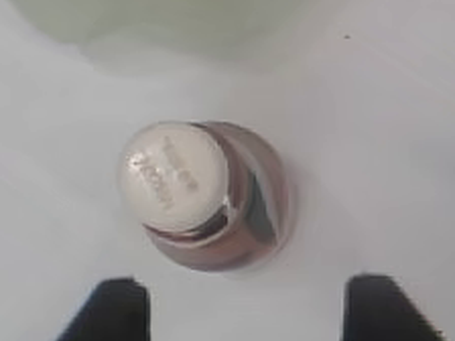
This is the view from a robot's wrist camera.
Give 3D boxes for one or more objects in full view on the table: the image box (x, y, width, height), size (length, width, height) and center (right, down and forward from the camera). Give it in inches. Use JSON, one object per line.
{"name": "small jar with white lid", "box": [118, 122, 174, 150], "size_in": [1.9, 1.7, 6.5], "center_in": [0.1, 0.5, 14.6]}

